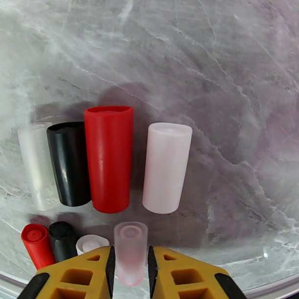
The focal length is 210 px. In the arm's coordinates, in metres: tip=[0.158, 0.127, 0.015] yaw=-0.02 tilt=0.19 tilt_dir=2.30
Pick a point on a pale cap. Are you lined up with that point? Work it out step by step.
Pale cap: at (130, 237)
Going straight down, the gripper lands at: (135, 251)
Gap right in the picture ≈ -0.003 m
Gap up in the picture ≈ 0.007 m
Picture right, in the arm's axes = (cos(yaw), sin(yaw)) = (cos(-0.02), sin(-0.02)) = (1.000, -0.020)
Picture up, in the arm's axes = (-sin(yaw), cos(yaw)) = (0.020, 1.000)
Move = gap right × picture right + gap up × picture up = -0.003 × (1.000, -0.020) + 0.007 × (0.020, 1.000) = (-0.003, 0.007) m
Target = tip + move = (0.158, 0.127) + (-0.003, 0.007) = (0.155, 0.134) m
Distance to move = √((-0.003)² + 0.007²) = 0.008 m
Lined up (within 0.02 m)? 0.008 < 0.02, so yes
